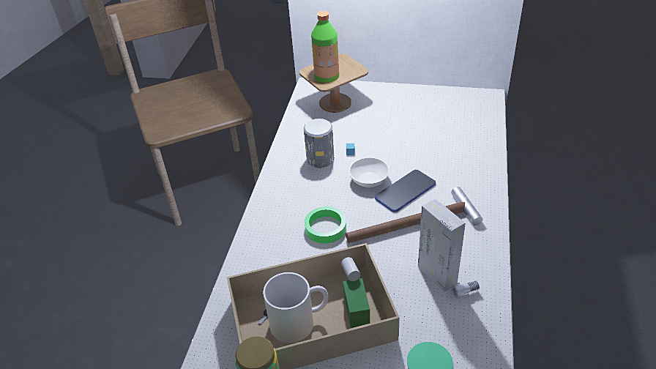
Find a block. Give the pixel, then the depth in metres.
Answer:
(356,303), 1.229 metres

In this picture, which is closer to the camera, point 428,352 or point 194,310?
point 428,352

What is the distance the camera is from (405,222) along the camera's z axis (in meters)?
1.431

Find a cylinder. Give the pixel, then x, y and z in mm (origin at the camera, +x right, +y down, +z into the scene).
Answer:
[351,269], at (47, 172, 1264)

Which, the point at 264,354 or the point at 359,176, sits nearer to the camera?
the point at 264,354

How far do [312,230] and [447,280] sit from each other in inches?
12.87

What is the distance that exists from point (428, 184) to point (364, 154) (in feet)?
0.677

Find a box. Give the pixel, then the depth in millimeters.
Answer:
(440,244), 1237 millimeters

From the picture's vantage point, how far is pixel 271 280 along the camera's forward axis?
1214mm

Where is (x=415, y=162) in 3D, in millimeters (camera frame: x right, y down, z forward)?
(228, -58, 1621)

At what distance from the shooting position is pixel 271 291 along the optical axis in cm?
123.0

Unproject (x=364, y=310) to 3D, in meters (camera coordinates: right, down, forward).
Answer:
(0.072, 0.247, 1.218)

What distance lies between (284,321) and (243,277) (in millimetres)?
149

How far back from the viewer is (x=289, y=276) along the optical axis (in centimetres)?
122.5

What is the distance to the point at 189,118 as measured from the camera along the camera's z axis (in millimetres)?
2509

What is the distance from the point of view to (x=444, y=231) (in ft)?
3.954

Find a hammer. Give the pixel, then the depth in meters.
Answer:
(415, 219), 1.435 meters

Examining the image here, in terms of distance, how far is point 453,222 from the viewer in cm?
119.7

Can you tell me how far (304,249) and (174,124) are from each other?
1.262 m

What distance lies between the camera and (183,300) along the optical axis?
7.888 feet

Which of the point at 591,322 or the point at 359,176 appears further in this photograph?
the point at 591,322
